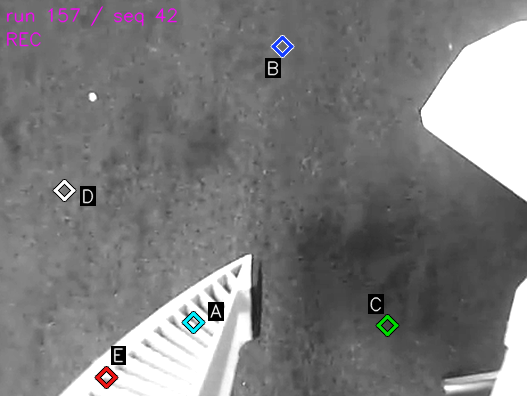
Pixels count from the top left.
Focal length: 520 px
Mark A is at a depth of 4 in.
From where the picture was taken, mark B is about 5 in away.
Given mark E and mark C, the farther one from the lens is mark C.
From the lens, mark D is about 6 in away.
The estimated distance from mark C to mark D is 4 in.
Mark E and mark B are 3 in apart.
